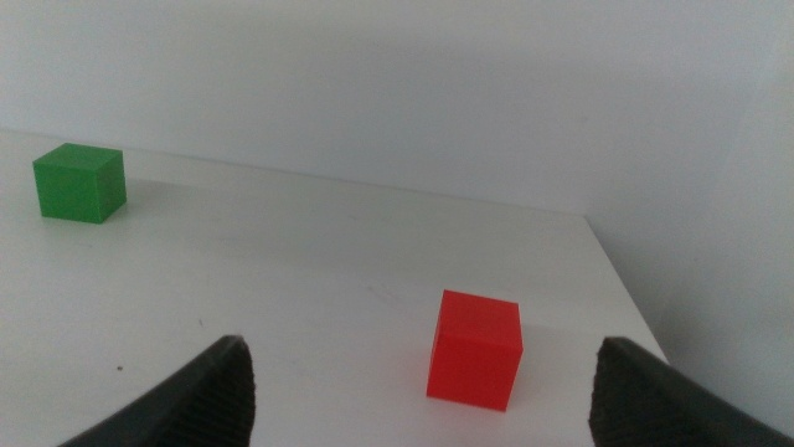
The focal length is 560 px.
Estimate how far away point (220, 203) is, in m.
0.551
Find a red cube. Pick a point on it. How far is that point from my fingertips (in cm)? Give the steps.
Where the fingertips would meet: at (423, 377), depth: about 11.9 cm
Red cube: at (474, 349), depth: about 32.7 cm
Forward = object depth - fingertip depth = 32.7 - 11.9 = 20.8 cm
Right of the fingertips: about 4.3 cm
Down from the fingertips: about 4.0 cm
Total distance = sqrt(forward^2 + right^2 + down^2) = sqrt(20.8^2 + 4.3^2 + 4.0^2) = 21.6 cm
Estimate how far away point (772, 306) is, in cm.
51.7
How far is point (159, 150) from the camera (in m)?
0.643
